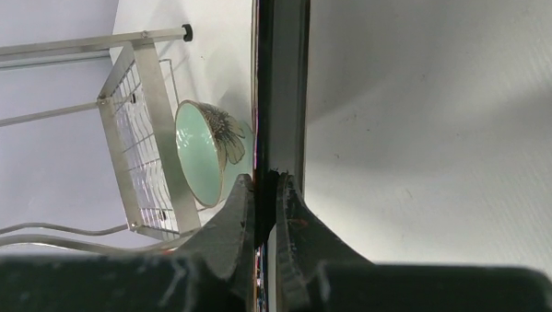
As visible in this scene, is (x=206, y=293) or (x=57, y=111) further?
(x=57, y=111)

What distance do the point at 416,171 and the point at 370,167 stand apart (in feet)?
0.13

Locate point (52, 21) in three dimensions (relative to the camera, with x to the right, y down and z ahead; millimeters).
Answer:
(-473, -284, 812)

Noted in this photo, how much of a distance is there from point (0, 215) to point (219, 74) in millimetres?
633

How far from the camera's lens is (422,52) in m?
0.23

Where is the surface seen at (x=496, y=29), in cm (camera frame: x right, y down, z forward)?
(11.1, -6.4, 19.7)

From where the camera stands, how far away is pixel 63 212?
0.86 meters

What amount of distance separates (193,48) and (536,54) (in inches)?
16.71

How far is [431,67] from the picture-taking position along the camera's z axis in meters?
0.23

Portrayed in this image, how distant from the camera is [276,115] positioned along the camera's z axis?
133 millimetres

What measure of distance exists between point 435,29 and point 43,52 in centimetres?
41.7

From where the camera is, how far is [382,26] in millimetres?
252

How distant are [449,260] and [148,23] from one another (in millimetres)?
595

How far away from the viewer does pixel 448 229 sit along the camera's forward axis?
0.832 ft

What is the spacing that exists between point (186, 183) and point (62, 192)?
51.2cm

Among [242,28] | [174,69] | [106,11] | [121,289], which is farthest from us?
[106,11]

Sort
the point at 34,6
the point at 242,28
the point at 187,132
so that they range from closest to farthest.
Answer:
1. the point at 242,28
2. the point at 187,132
3. the point at 34,6

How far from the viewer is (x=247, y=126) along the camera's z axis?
44.4 centimetres

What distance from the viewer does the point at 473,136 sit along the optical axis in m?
0.22

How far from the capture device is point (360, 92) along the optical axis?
0.28 metres

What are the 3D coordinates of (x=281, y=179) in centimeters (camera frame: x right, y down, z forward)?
(0.2, 0.8, 13.4)

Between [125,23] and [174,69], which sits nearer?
[174,69]

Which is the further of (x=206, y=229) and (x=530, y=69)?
(x=530, y=69)
